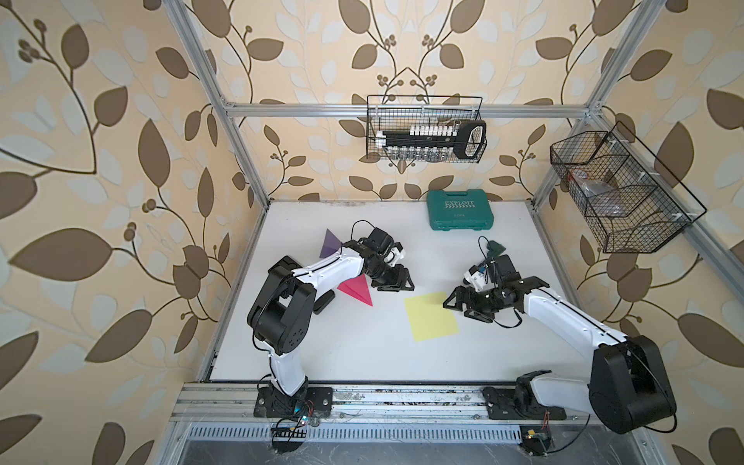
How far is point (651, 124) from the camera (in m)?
0.735
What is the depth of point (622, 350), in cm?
44.8
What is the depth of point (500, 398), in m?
0.744
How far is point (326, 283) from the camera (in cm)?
54.7
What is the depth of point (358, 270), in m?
0.650
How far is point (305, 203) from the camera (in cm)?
123.2
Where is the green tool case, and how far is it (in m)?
(459, 209), 1.138 m
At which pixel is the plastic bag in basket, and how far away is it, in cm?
(602, 198), 71.1 cm
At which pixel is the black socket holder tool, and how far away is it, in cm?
(463, 139), 85.5 cm
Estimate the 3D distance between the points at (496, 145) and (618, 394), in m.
0.854
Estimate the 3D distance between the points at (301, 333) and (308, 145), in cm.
76.1
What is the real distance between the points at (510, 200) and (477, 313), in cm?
67.9
